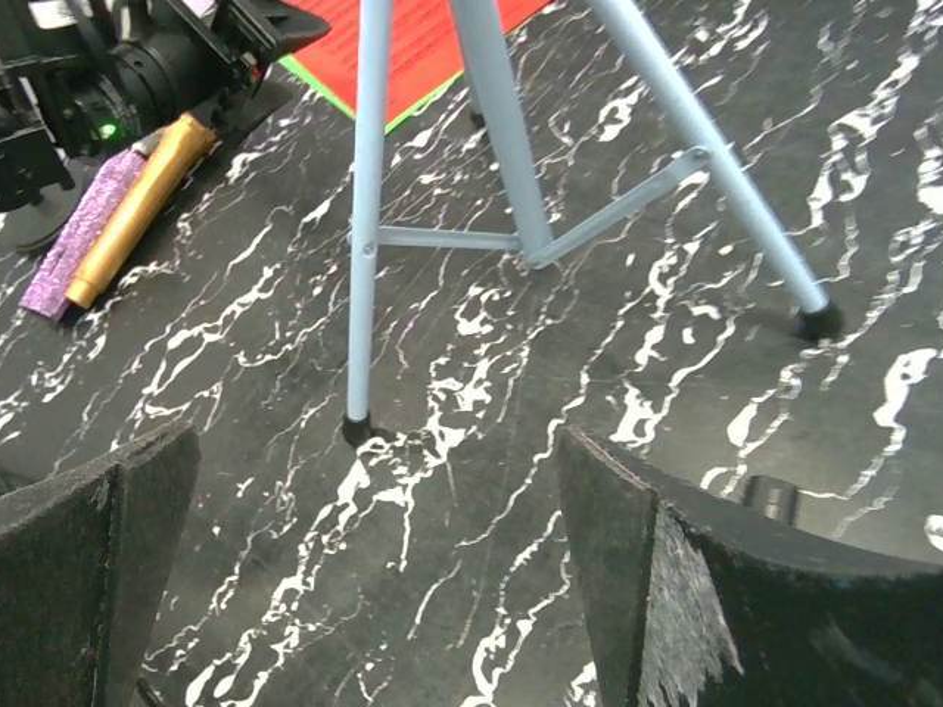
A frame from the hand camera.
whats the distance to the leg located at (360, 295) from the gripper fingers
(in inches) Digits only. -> 8.0
